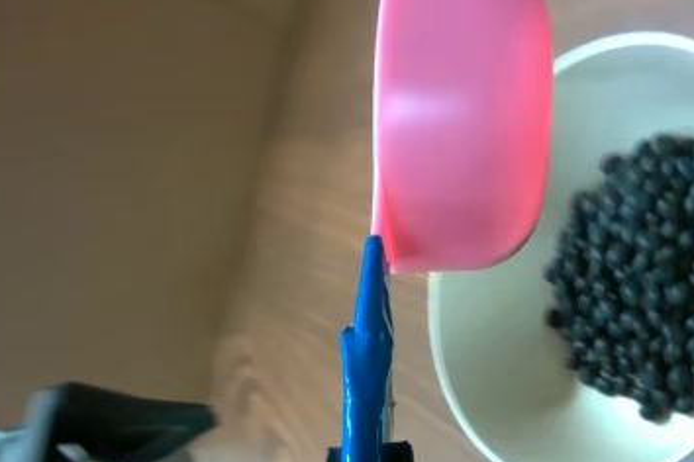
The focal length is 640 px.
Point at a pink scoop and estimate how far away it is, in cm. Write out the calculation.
Location: (463, 55)
Endpoints: (374, 111), (551, 113)
Size in the image = √((551 - 374)² + (113 - 111)²) = 177 px
Actual size ≈ 3.6 cm
Distance from the camera = focal length · actual size / size in the image = 640 · 3.6 / 177 = 13.0 cm
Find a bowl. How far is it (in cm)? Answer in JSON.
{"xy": [645, 83], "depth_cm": 24.1}
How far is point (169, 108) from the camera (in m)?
0.891
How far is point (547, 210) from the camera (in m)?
0.313
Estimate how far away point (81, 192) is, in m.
0.878
